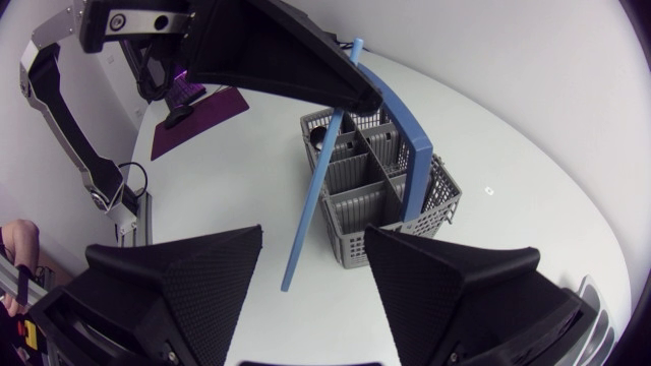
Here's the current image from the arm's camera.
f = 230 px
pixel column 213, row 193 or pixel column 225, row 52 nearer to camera pixel column 225, row 52
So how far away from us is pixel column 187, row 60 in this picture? 7.8 centimeters
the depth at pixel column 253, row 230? 10.2 centimeters
